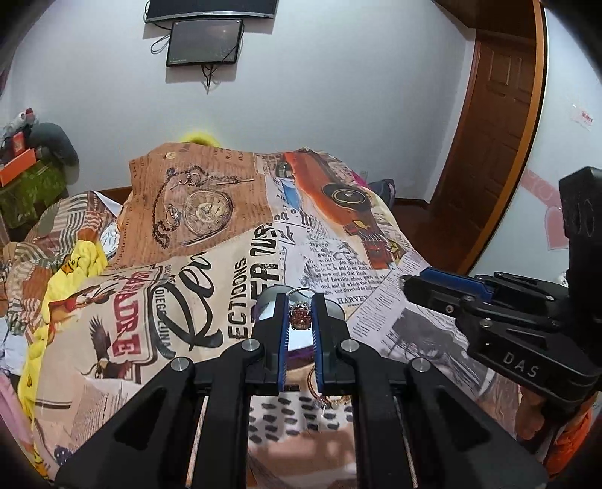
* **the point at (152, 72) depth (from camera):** 32 in
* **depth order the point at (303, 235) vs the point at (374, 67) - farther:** the point at (374, 67)
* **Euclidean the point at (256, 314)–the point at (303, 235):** 9 in
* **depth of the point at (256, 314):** 9 in
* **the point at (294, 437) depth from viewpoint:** 6 in
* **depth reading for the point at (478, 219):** 59 in
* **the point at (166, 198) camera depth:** 19 in
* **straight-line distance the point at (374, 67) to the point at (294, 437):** 70 in
